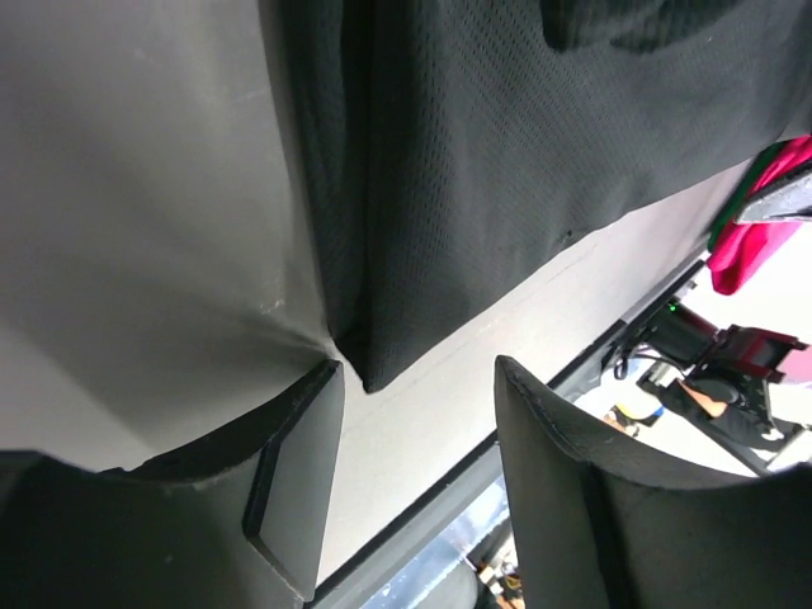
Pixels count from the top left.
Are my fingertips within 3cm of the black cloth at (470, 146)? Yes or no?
No

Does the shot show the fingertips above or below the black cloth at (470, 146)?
Below

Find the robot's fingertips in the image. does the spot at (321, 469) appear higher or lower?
Lower

